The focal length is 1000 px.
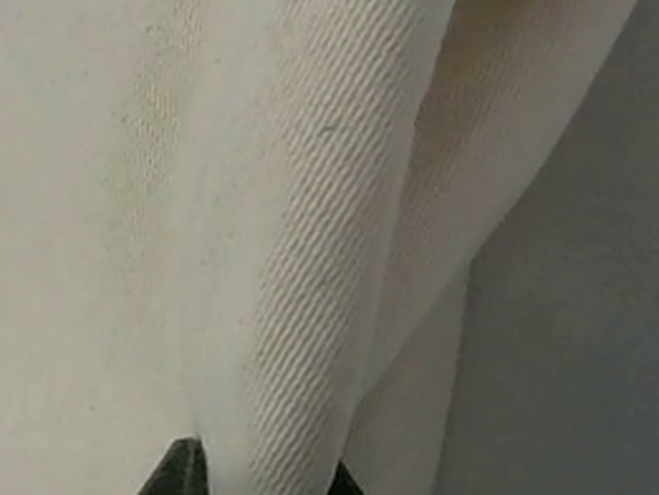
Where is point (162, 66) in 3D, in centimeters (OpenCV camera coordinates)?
(-2.4, -2.6, 14.3)

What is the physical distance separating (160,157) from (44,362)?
4.9cm

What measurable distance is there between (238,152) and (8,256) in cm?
8.8

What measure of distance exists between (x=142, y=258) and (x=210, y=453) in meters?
0.045

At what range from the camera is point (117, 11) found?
0.153 metres

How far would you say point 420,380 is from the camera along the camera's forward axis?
15.6 centimetres

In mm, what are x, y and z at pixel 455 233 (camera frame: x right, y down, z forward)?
(15, -2, 125)

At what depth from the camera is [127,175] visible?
5.93 inches

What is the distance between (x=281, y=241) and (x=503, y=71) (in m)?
0.041

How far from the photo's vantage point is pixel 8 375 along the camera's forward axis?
0.177 metres

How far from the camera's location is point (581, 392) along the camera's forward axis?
155mm

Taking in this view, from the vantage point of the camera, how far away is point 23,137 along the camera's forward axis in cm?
17.5

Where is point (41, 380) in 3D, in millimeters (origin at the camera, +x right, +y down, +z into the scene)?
(-50, 23, 169)

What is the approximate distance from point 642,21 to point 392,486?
0.255ft

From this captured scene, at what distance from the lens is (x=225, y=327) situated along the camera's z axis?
0.106 metres

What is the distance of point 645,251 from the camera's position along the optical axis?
5.77 inches

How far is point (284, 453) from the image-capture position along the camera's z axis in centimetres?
10.2

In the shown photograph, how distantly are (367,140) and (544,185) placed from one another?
0.069 meters
